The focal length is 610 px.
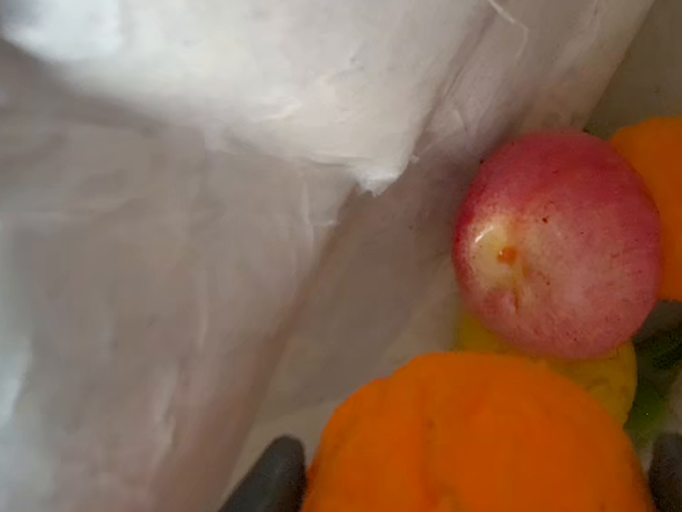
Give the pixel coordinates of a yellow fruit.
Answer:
(601, 369)

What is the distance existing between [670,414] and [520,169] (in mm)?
118

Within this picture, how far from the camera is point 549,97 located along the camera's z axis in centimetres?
18.4

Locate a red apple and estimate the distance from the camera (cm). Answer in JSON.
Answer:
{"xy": [556, 243], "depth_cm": 15.3}

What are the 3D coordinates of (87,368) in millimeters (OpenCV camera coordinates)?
(-40, 16, 117)

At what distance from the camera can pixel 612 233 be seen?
0.153m

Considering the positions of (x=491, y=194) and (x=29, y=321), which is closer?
(x=29, y=321)

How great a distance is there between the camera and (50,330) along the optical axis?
0.108 metres

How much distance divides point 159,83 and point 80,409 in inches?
2.14

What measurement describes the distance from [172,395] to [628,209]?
0.379 feet

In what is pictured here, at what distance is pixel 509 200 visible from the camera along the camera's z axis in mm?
158

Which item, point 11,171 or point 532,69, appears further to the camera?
point 532,69

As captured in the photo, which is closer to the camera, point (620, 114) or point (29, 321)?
point (29, 321)

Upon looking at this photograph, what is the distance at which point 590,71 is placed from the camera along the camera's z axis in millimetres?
193

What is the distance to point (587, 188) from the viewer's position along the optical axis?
154 millimetres

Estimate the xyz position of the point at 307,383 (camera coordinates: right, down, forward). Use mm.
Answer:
(-8, 37, 215)

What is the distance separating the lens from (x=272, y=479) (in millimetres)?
92

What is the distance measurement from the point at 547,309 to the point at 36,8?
5.07 inches

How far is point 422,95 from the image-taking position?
0.117 meters
